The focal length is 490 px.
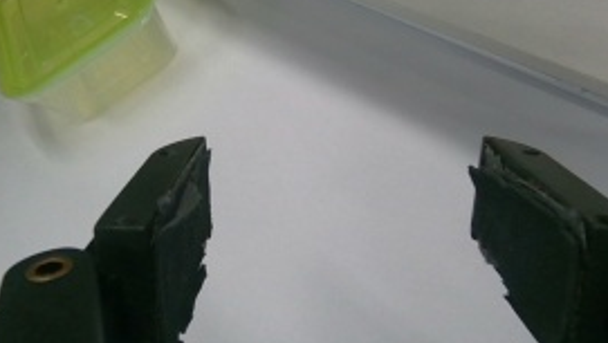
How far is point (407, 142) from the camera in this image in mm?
232

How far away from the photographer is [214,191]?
0.255 meters

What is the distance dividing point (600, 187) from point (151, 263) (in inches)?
7.31

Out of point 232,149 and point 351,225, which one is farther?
point 232,149

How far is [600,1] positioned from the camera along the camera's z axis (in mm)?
217

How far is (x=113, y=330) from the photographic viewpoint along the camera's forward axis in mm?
72

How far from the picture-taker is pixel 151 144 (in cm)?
28.7

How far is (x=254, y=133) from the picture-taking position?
0.869 ft

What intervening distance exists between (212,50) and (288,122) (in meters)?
0.087

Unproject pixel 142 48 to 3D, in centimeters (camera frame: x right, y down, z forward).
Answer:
(-10.1, -7.7, 30.1)

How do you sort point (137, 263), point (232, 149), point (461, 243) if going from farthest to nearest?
point (232, 149)
point (461, 243)
point (137, 263)

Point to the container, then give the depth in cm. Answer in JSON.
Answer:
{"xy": [77, 16], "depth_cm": 30.1}

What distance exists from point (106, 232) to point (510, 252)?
7.0 centimetres

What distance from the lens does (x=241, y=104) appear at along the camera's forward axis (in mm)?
279

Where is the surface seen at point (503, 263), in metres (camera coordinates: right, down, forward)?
(0.038, 0.017, 0.094)

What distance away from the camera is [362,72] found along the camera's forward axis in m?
0.261

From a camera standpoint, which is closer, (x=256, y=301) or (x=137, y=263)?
(x=137, y=263)

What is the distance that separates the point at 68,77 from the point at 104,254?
0.240m
